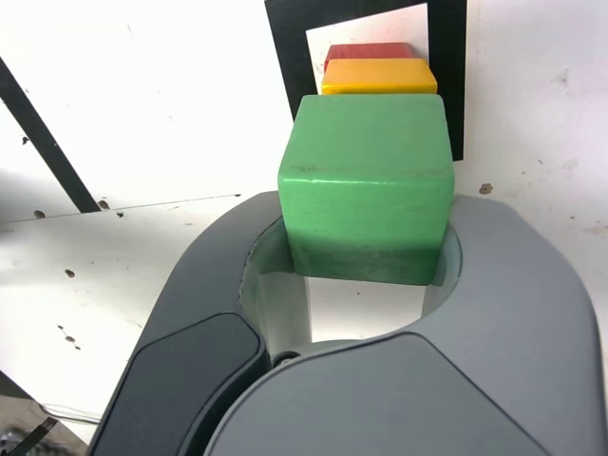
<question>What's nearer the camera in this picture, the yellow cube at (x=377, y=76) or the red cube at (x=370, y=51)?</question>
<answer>the yellow cube</answer>
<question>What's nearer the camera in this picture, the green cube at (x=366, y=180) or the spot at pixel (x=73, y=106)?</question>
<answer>the green cube at (x=366, y=180)</answer>
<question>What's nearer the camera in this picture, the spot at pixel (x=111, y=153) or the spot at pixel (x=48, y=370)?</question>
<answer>the spot at pixel (x=111, y=153)</answer>
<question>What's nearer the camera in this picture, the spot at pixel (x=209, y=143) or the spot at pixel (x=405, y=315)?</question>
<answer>the spot at pixel (x=209, y=143)</answer>
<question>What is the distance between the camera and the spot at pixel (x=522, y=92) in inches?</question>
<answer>8 inches</answer>
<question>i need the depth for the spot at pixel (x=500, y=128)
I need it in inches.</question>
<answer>8 inches</answer>
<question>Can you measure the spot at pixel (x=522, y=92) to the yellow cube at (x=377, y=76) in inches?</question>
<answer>4 inches</answer>
